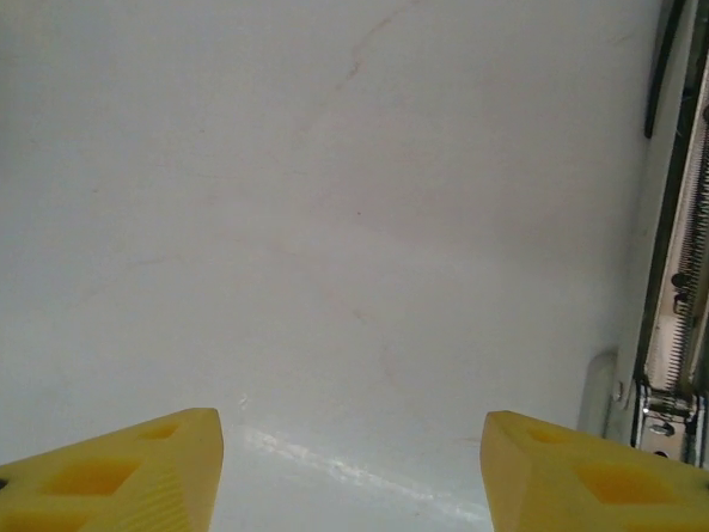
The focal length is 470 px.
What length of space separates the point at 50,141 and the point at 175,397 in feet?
0.489

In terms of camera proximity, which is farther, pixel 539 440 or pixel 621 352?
pixel 621 352

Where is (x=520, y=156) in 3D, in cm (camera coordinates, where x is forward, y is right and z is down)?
(16.7, 5.9, -3.9)

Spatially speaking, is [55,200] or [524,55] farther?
[55,200]

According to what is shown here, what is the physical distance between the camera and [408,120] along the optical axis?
0.180 meters

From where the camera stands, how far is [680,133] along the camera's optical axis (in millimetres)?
129

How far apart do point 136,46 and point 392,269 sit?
0.540ft

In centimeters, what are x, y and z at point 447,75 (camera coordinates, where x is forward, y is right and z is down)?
(17.5, 3.5, -7.1)

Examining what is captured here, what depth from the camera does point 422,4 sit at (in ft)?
0.582

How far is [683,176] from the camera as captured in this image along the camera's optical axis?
0.129 meters

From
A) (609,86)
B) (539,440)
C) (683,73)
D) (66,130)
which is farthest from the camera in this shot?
(66,130)

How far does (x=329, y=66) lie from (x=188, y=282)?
0.114 m

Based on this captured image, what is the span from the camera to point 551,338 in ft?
0.543

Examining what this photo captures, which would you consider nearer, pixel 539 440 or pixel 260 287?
pixel 539 440

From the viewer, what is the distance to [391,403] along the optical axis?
0.607ft

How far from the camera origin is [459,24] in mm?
173

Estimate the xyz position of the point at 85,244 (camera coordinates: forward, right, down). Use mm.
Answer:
(235, -137, -11)

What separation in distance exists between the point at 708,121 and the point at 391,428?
0.143m

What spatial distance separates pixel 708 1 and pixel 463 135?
0.248 ft

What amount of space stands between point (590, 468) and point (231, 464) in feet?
0.578

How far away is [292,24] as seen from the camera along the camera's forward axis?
0.195 m

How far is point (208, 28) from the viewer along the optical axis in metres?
0.208

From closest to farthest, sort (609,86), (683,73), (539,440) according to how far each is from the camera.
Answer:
(539,440) < (683,73) < (609,86)
